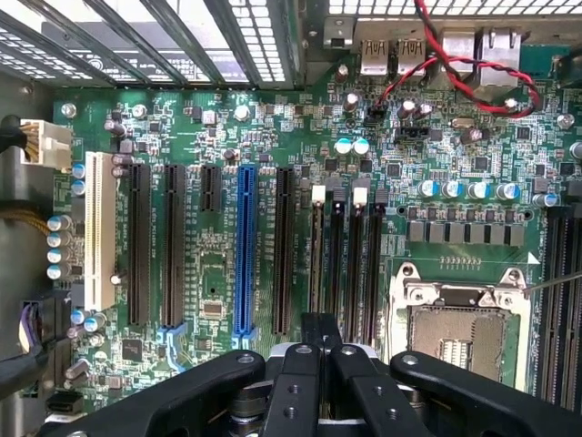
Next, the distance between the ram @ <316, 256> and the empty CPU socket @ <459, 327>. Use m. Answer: 0.087
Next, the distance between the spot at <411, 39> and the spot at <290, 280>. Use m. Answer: 0.136
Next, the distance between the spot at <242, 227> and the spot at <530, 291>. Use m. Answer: 0.154
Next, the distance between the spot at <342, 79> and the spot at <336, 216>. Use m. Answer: 0.072
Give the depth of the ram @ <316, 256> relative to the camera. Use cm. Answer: 19.0
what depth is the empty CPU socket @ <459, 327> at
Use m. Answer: 0.192
